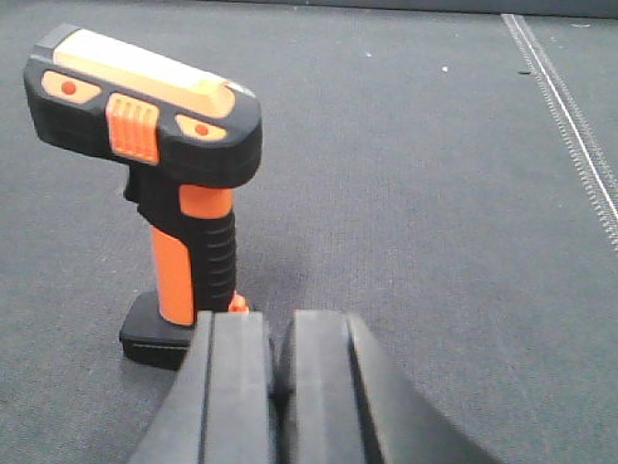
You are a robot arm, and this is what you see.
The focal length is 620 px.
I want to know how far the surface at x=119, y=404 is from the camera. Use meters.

0.336 m.

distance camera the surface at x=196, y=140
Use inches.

10.1 in.

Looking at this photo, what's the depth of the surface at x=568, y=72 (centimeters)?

71.2 cm.

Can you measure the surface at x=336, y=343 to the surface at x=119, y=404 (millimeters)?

267 mm.

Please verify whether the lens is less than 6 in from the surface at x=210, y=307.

Nope.

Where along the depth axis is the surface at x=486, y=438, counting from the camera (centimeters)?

33.2 cm.

